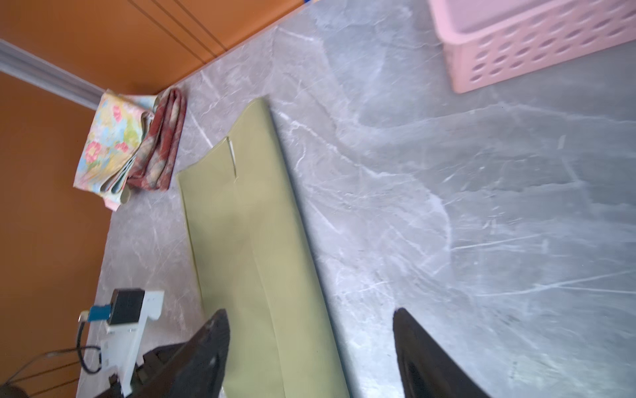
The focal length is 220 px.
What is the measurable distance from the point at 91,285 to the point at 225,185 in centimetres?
47.4

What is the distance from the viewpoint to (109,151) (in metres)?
0.49

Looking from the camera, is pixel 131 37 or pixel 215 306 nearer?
pixel 215 306

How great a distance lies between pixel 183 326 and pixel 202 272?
85 mm

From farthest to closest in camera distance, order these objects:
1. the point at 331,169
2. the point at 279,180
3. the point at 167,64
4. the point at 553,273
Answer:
the point at 167,64 → the point at 279,180 → the point at 331,169 → the point at 553,273

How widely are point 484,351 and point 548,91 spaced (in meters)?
0.22

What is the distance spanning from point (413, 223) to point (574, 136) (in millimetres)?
142

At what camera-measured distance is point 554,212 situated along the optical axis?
18.1 centimetres

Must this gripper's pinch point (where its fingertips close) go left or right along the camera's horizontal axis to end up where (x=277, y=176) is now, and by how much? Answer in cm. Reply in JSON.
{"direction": "left", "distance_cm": 4.7}

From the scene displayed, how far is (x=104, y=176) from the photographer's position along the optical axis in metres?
0.46

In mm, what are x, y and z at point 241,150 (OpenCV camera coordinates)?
(-117, -66, 379)

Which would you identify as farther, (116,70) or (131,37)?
(116,70)

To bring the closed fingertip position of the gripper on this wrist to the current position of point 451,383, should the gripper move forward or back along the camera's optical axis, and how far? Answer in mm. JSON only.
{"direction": "back", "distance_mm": 36}

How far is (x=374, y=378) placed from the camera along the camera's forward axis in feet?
0.72

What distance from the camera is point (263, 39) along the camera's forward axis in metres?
0.41

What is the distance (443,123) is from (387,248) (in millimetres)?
137

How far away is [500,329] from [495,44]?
0.695 feet

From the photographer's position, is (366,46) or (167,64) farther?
(167,64)

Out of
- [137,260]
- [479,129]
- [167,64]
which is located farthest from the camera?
[167,64]

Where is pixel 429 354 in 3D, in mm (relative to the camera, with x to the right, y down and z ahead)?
(36, 46, 68)

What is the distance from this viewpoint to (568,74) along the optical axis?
0.637ft

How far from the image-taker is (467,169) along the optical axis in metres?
0.22

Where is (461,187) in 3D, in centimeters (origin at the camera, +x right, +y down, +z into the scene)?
(14.6, -0.5, 21.6)

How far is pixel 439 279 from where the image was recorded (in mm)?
209

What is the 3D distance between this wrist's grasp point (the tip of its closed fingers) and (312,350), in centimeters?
18.5

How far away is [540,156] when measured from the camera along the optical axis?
19.2 cm

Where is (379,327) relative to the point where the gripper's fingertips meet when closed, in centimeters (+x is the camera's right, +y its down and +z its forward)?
(7.1, 7.7, 13.1)
